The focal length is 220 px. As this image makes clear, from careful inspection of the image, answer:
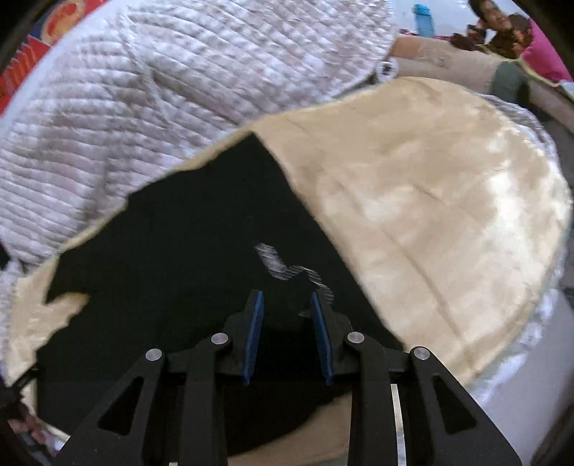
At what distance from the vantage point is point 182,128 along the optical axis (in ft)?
1.294

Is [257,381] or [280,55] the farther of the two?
[280,55]

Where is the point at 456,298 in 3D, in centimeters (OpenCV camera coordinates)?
(10.8, 3.6, 10.5)

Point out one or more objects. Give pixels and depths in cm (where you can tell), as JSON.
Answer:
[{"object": "white stitched emblem", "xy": [269, 260], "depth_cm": 16.0}, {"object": "person", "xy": [502, 28]}]

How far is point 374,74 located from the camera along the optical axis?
413mm

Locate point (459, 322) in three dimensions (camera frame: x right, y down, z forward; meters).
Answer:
(0.105, 0.049, 0.095)

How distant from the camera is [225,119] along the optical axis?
1.358ft

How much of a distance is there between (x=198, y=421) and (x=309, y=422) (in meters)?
0.081

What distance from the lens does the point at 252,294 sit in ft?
0.359

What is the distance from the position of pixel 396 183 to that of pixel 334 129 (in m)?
0.145

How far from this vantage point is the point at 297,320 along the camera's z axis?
125 millimetres

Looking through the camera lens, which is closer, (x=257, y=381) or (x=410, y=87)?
(x=257, y=381)

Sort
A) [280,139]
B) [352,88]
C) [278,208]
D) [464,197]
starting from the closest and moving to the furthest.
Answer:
[464,197] → [278,208] → [280,139] → [352,88]

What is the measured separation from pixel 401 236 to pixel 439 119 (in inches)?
8.67

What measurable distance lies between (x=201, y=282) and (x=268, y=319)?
68 mm

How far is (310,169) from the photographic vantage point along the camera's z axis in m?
0.215

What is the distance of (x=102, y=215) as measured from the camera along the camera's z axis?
0.415 meters

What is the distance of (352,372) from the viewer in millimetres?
63
